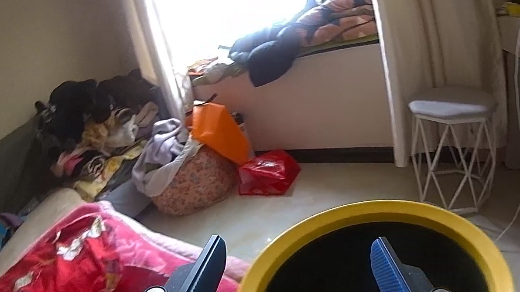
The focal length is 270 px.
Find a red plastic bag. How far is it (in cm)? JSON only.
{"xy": [270, 174], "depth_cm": 147.6}
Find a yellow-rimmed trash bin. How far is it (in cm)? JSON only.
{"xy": [309, 290], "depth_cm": 31.5}
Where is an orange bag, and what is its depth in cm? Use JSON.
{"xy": [214, 127], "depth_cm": 145.8}
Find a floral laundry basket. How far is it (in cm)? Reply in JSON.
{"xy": [207, 178], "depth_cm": 147.9}
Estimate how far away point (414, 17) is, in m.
0.870
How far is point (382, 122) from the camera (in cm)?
132.5
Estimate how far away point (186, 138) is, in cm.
148.0
